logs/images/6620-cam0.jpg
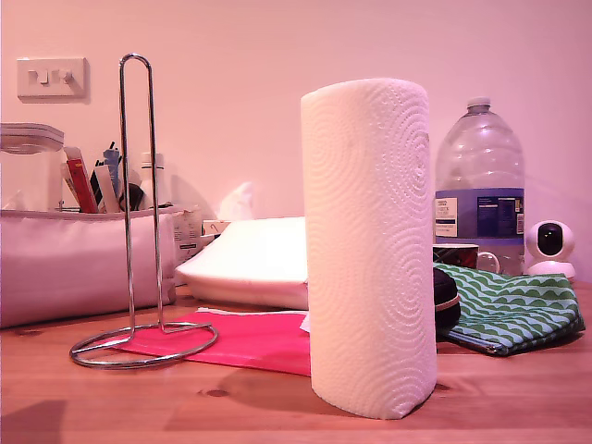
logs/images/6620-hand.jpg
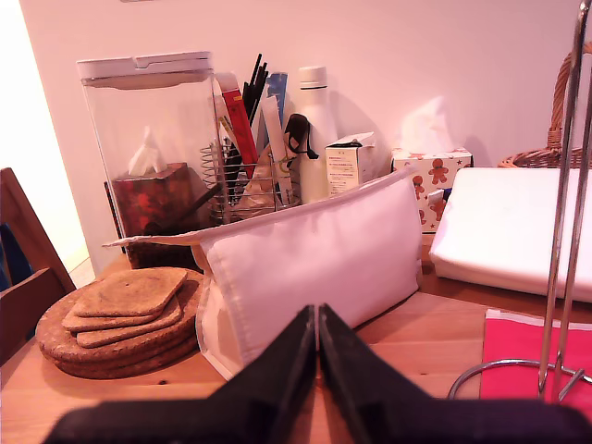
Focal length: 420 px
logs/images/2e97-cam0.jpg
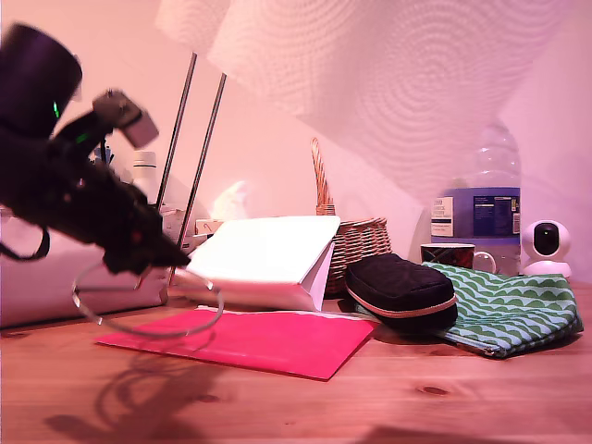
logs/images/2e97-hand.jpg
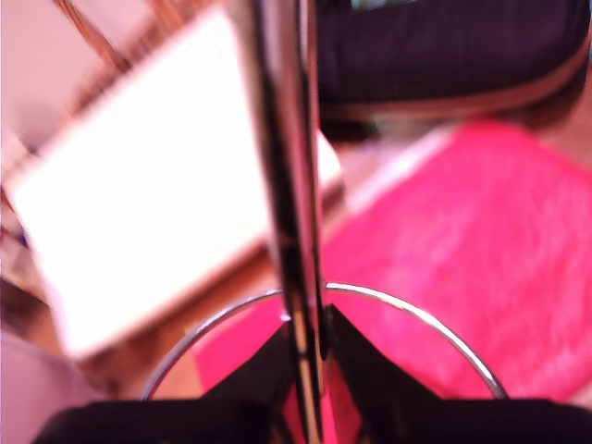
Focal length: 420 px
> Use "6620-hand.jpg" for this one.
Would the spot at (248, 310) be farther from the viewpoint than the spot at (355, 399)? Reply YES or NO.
YES
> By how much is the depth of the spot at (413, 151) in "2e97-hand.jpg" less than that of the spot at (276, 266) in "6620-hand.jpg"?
2.3 in
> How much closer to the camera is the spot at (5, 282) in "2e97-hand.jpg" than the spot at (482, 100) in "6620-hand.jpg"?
10.0 in
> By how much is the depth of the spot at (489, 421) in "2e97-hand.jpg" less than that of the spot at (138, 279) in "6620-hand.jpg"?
16.2 in
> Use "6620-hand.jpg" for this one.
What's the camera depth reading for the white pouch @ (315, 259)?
15.2 in
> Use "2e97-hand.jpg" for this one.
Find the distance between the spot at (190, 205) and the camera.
11.3 in
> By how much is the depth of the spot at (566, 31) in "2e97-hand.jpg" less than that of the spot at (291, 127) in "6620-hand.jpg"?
15.5 in
